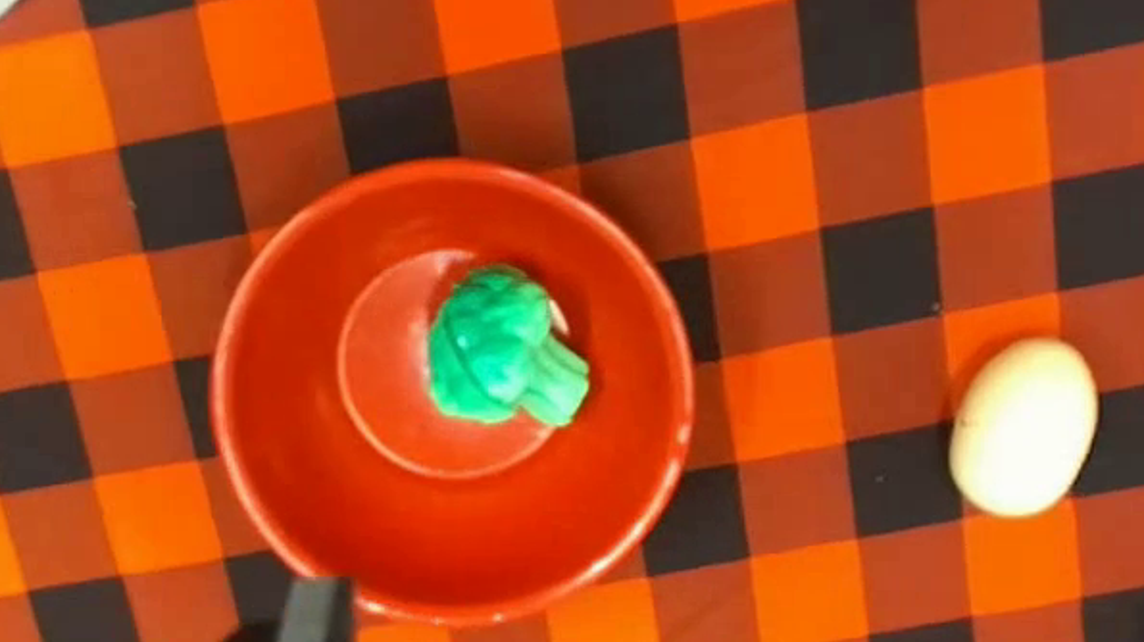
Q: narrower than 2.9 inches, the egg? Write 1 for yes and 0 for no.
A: 1
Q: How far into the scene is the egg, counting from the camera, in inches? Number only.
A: 20.1
